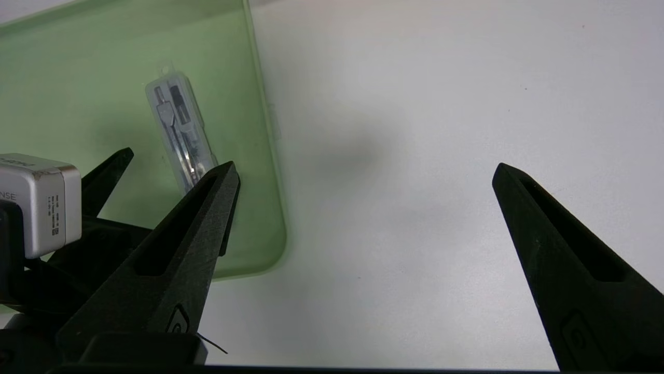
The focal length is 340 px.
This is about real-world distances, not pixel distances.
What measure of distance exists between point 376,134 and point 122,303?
235 millimetres

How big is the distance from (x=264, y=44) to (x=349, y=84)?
8.3 cm

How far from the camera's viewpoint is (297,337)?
0.292 m

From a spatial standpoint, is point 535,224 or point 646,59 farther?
point 646,59

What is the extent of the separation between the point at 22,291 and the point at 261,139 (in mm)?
181

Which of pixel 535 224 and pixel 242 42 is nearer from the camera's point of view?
pixel 535 224

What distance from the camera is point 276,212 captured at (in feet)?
0.951

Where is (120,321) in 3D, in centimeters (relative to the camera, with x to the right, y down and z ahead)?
(-4.0, 2.4, 6.2)

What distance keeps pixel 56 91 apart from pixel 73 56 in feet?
0.124

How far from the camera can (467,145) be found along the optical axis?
266 millimetres

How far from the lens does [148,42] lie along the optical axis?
0.303 m

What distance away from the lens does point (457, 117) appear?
0.876ft

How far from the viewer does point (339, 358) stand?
0.286m

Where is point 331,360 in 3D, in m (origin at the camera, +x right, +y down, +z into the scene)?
(-0.003, 0.146, 0.287)

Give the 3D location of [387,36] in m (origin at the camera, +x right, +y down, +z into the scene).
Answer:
(0.043, -0.125, 0.274)

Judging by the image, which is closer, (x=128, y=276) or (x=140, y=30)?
(x=128, y=276)

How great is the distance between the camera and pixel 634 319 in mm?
63

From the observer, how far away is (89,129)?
1.034ft

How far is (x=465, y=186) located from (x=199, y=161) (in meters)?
0.221

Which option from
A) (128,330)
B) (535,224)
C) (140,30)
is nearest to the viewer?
(128,330)

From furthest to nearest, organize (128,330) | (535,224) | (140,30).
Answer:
(140,30), (535,224), (128,330)

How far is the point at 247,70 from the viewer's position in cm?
29.0

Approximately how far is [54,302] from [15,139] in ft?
0.849
